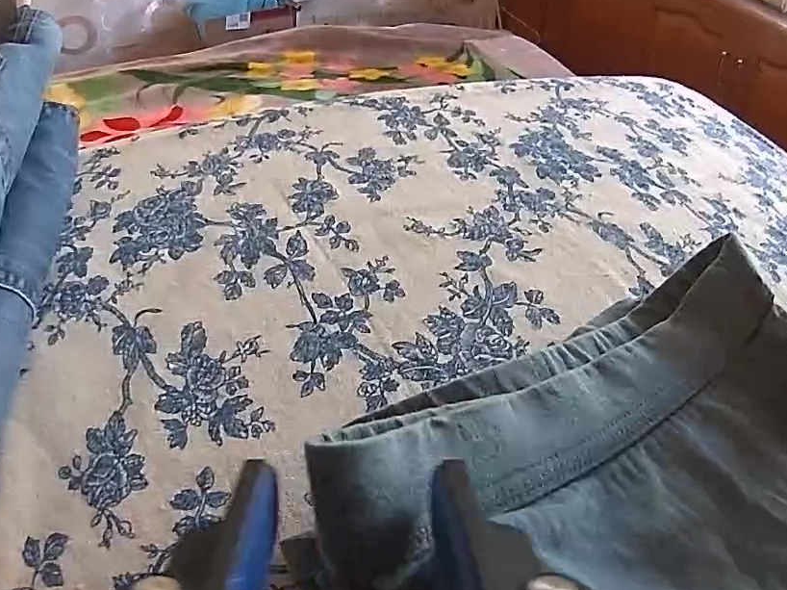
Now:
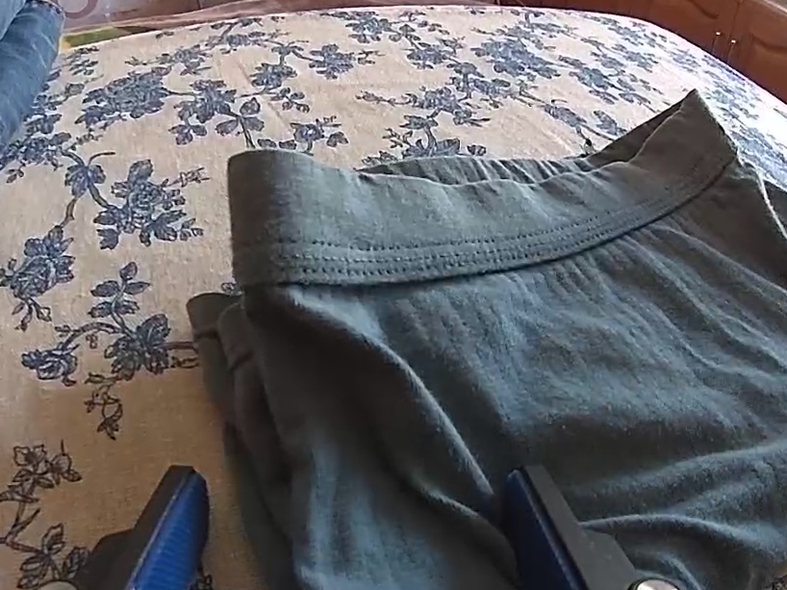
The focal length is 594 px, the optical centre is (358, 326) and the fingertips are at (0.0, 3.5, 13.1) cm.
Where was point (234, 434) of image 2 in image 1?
out of view
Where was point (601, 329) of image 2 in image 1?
[655, 530]
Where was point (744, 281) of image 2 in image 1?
[778, 451]
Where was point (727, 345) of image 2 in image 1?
[765, 521]
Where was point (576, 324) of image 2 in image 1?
[633, 528]
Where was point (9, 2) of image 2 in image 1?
[24, 131]
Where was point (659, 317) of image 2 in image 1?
[704, 502]
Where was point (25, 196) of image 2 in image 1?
[73, 367]
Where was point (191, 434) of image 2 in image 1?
out of view
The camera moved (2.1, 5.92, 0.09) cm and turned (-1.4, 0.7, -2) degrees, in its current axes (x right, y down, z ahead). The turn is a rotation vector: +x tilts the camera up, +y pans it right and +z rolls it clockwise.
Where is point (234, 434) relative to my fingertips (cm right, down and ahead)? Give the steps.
Same point in image 1: out of view, so can't triangulate
Depth ≈ 13.6 cm
Right of the camera = (x − centre x) × depth ÷ focal length = (234 − 358) × 13.6 ÷ 594 = -2.8 cm
Down from the camera = (y − centre y) × depth ÷ focal length = (434 − 326) × 13.6 ÷ 594 = 2.5 cm
From the fingertips = (right, down, depth) − fingertips = (-2.8, 2.5, 13.6) − (0.0, 3.5, 13.1) = (-2.8, -1.0, 0.5) cm
Would the fingertips close on that exact spot? maybe
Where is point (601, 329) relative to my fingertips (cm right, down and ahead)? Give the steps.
Same point in image 1: (655, 530)
Lens distortion: too large to triangulate
Depth ≈ 14.0 cm
Right of the camera ≈ 6.1 cm
Down from the camera ≈ 0.1 cm
From the fingertips = (right, down, depth) − fingertips = (6.1, 0.1, 14.0) − (0.0, 3.5, 13.1) = (6.1, -3.4, 0.9) cm
Would the fingertips close on that exact spot? no
